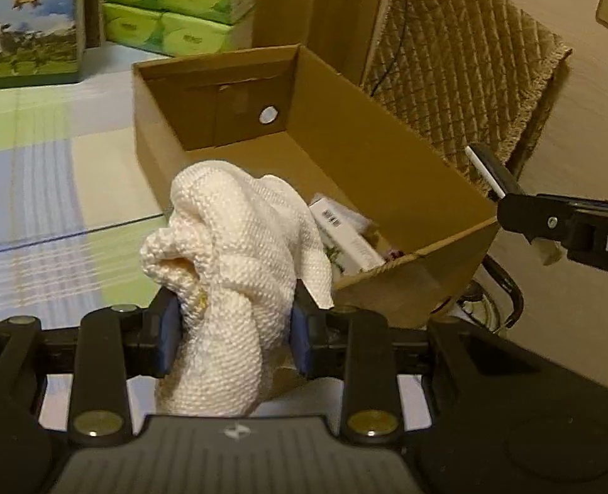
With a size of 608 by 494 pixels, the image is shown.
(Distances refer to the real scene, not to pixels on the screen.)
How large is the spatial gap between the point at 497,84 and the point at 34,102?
797mm

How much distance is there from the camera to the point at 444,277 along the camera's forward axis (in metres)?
0.39

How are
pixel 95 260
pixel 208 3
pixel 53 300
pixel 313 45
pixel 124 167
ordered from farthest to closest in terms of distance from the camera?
pixel 313 45 → pixel 208 3 → pixel 124 167 → pixel 95 260 → pixel 53 300

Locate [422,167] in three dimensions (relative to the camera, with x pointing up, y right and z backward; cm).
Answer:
(7.4, 11.7, -44.4)

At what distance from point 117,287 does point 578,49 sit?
0.82 meters

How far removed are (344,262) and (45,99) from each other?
0.51 m

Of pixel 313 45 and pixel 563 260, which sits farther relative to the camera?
pixel 313 45

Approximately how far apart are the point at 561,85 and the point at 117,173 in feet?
2.52

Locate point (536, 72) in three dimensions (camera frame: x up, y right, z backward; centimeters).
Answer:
(28.3, 41.8, -71.0)

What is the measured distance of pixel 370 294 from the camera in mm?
320

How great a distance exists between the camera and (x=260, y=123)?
0.61 meters

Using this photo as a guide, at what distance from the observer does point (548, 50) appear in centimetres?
68.5

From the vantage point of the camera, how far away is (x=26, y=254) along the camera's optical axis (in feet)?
1.36

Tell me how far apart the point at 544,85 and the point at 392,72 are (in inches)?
15.12

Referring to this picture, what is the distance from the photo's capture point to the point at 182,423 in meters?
0.06

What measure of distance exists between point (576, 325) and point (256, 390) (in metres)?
0.96

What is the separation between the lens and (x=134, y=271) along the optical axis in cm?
43.6

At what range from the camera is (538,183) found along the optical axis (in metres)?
0.86

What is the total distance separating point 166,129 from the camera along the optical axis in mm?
380

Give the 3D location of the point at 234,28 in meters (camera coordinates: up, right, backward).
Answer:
(0.352, -0.107, -0.698)

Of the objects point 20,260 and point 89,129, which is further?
point 89,129

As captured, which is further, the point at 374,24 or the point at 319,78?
the point at 374,24

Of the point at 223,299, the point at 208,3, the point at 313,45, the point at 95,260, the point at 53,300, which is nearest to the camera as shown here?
the point at 223,299
